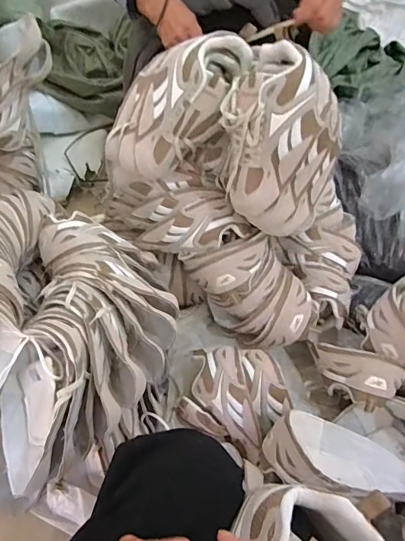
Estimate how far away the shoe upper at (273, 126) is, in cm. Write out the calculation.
Endpoints: (284, 40), (277, 237)
Real size ~ 33.0 cm
Size in the image = sqrt((284 - 277)**2 + (237 - 40)**2) = 197 px
Focal length ~ 420 px
Distance = focal length * real size / size in the image = 420 * 33.0 / 197 = 70.4 cm
